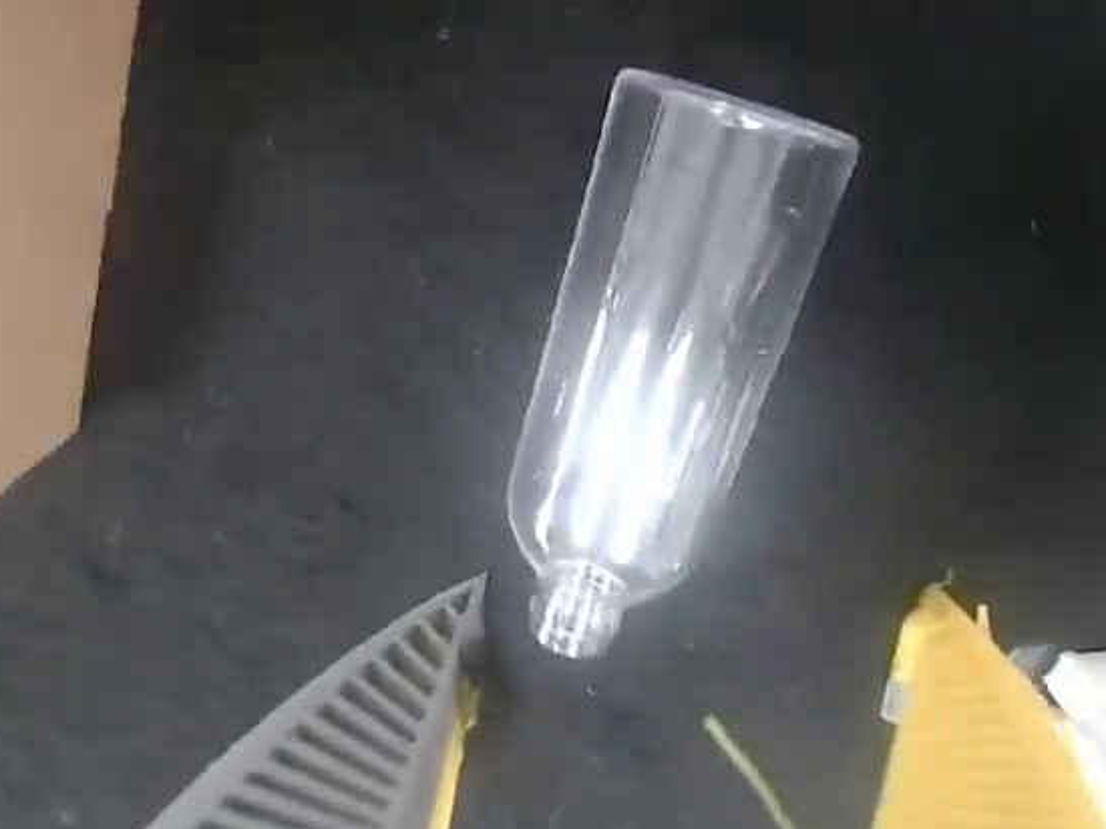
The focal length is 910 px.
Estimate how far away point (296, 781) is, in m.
0.09
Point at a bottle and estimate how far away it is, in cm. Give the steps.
Location: (672, 345)
Edge pixels: (564, 654), (742, 100)
Apparent size = sqrt((742 - 564)^2 + (654 - 100)^2) = 582 px
Real size: about 11.6 cm
Depth = focal length * real size / apparent size = 910 * 11.6 / 582 = 18.1 cm
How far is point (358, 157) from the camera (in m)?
0.19
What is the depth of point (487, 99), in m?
0.18
